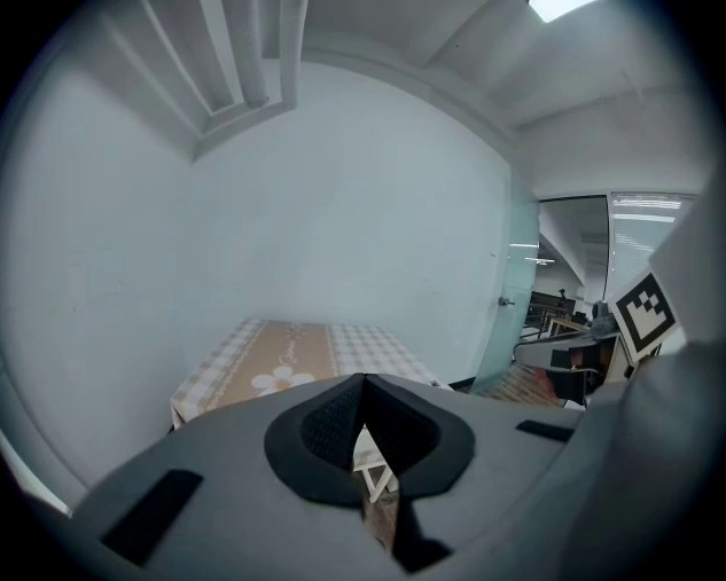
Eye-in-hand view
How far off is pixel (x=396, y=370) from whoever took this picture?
Around 58.2 cm.
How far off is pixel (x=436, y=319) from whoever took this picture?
Around 125.5 cm.
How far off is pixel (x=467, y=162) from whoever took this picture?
Around 111.5 cm.
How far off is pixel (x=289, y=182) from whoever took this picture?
Around 79.6 cm.
